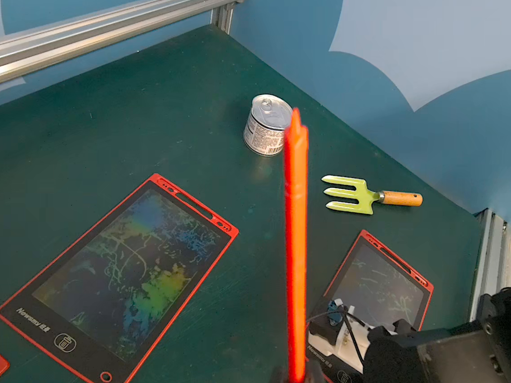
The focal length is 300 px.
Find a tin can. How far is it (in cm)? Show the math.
Pixel: (269, 117)
Endpoints: (259, 153), (275, 96)
Apparent size = sqrt((275 - 259)^2 + (153 - 96)^2) = 59 px
True size ≈ 9.3 cm
Distance = focal length * true size / apparent size = 300 * 9.3 / 59 = 47.3 cm
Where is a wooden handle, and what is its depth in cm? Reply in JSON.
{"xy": [393, 198], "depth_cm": 54.3}
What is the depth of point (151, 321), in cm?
33.0
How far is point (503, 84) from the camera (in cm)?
51.3
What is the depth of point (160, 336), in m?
0.33
